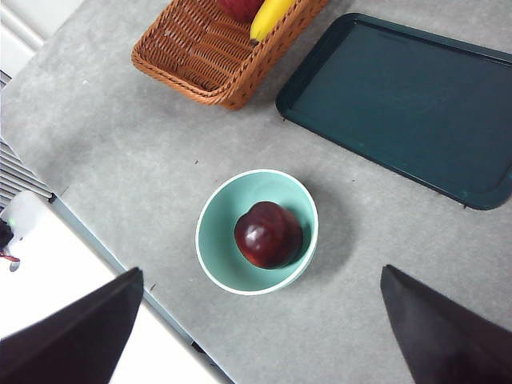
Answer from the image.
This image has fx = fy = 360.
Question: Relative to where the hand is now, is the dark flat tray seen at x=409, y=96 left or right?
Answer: Hmm, right.

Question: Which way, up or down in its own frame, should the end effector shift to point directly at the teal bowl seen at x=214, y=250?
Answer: The gripper should go down.

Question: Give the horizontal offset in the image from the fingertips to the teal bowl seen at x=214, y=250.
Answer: Probably 5.0 centimeters left.

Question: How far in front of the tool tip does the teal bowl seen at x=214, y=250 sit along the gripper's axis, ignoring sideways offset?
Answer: Estimated 21.6 centimeters.

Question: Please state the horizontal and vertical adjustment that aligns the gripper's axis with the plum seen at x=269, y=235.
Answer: Shift 0.5 centimeters right and 8.1 centimeters down.

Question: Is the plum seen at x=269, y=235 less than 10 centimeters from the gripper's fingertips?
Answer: No.

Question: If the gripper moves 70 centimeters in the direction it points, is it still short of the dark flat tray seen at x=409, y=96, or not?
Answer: No.

